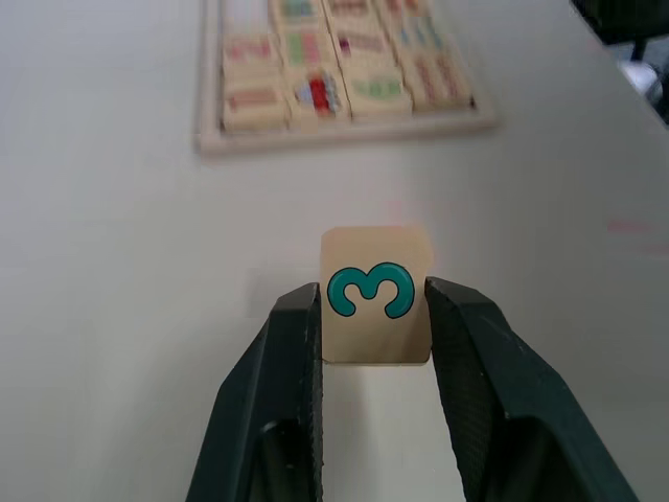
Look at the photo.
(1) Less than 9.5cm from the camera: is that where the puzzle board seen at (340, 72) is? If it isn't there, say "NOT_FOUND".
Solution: nope
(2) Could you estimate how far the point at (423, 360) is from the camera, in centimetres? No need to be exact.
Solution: 9cm
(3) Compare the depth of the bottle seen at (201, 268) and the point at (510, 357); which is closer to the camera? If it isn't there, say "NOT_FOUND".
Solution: NOT_FOUND
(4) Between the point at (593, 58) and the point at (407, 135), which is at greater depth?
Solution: the point at (593, 58)
